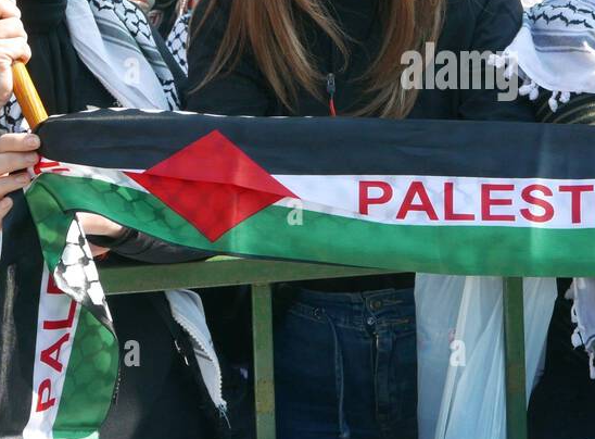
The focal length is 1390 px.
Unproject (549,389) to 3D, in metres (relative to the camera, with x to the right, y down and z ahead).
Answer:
(0.55, 0.37, 3.03)

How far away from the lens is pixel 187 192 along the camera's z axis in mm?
2681

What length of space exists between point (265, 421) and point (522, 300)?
0.57m

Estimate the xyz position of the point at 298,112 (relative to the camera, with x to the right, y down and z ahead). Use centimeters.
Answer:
(0, -22, 294)

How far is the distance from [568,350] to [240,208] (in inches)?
32.9

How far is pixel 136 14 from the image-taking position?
128 inches

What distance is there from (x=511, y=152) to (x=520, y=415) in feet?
1.90

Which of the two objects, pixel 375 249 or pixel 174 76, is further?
pixel 174 76

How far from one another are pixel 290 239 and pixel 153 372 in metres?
0.47

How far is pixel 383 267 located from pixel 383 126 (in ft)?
0.88

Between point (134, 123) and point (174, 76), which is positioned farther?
point (174, 76)

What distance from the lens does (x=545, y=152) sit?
265 centimetres

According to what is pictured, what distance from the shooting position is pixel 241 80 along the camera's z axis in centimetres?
295

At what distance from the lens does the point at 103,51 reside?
122 inches

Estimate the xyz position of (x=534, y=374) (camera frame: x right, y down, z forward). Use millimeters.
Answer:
(499, 327, 2931)

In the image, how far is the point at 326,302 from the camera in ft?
9.52

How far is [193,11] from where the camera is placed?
321cm

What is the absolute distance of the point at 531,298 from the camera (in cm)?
287

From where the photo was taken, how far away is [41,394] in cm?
265

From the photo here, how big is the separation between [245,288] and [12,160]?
721mm

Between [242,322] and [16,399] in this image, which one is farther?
[242,322]
